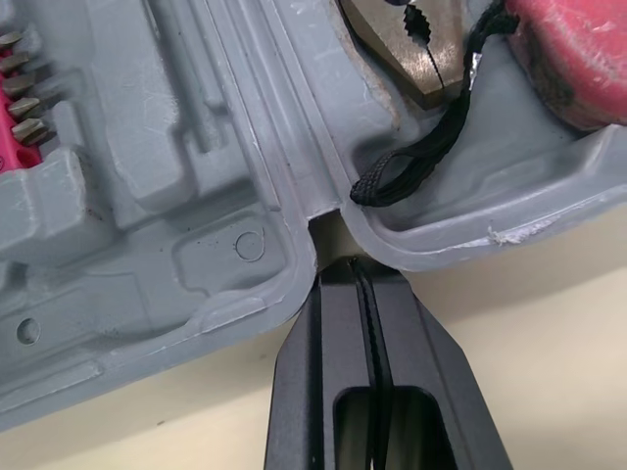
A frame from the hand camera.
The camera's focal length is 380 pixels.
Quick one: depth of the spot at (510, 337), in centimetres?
~9.4 cm
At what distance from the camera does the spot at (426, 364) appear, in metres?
~0.062 m
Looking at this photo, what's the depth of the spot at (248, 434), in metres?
~0.101 m
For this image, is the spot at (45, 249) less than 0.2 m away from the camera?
yes
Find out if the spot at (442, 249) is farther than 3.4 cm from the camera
yes
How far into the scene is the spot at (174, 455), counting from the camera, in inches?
~4.1 in
